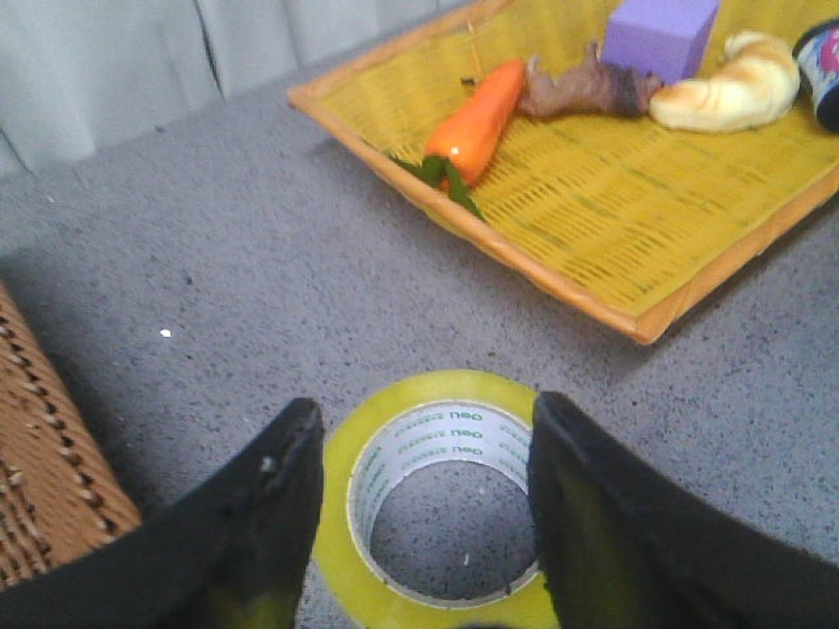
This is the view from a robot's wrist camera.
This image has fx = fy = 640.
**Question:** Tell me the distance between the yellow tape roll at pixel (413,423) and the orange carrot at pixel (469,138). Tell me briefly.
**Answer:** roughly 20 centimeters

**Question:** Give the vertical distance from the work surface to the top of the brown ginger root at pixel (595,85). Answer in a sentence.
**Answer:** It reaches 4 centimeters.

